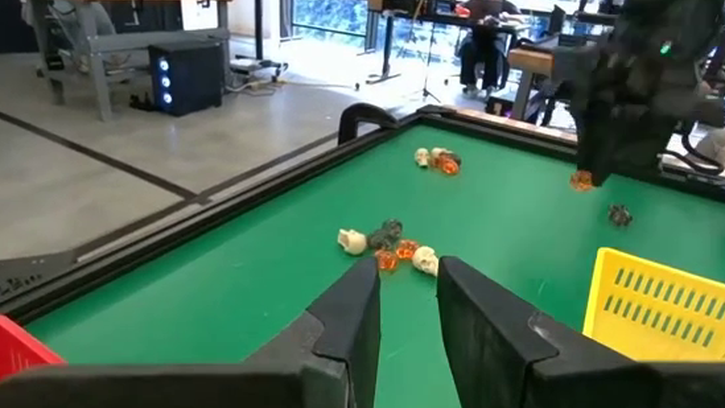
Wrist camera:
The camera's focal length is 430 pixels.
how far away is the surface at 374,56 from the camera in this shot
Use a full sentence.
Looking through the camera, the surface at 374,56 is about 4.438 m away.

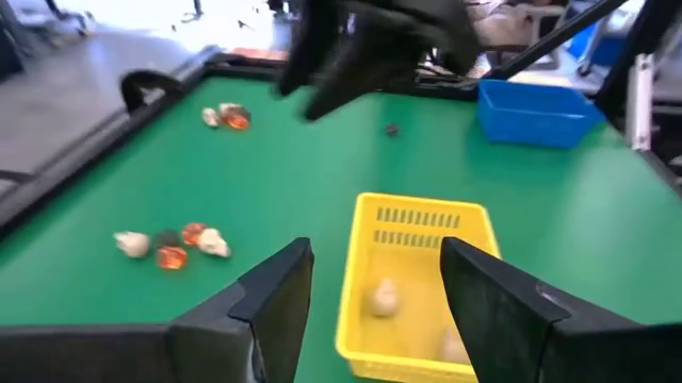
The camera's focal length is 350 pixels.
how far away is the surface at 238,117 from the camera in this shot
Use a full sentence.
Looking through the camera, the surface at 238,117 is about 0.502 m away.

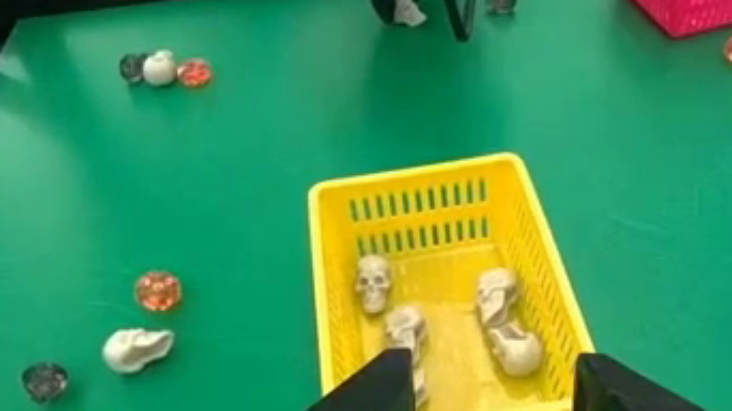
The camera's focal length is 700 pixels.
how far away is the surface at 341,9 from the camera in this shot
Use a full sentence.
Looking through the camera, the surface at 341,9 is about 0.618 m away.

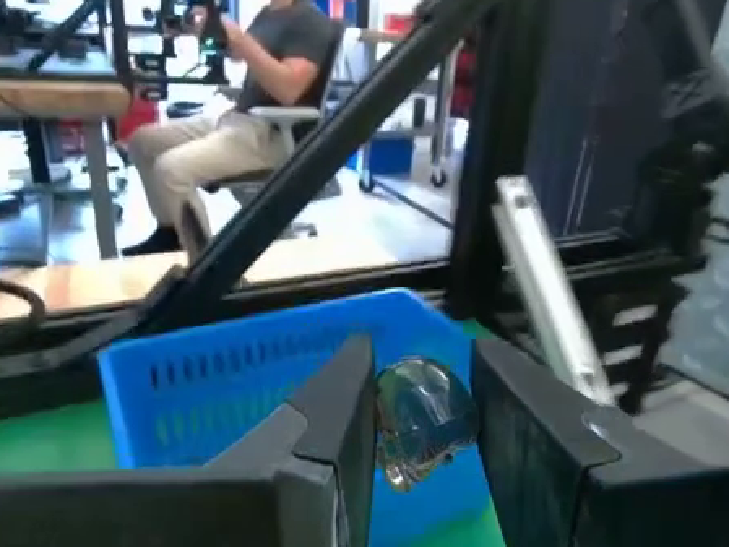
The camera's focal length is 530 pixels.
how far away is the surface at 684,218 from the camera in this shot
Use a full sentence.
Looking through the camera, the surface at 684,218 is about 0.440 m away.

